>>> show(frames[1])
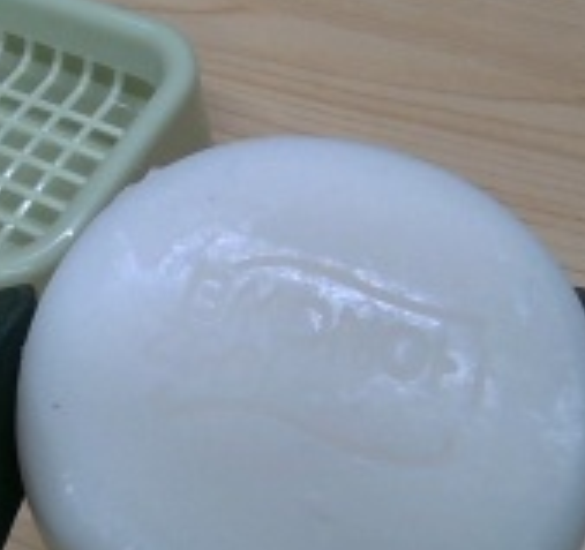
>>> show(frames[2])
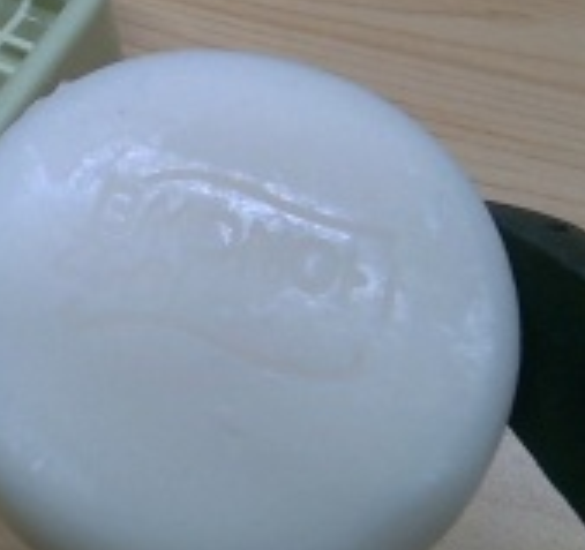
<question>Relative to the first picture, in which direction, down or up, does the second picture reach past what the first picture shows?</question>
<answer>Down.</answer>
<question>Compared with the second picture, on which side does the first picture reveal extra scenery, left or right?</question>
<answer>Left.</answer>
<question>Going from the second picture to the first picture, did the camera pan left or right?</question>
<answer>Left.</answer>
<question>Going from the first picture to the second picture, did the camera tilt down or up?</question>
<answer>Down.</answer>
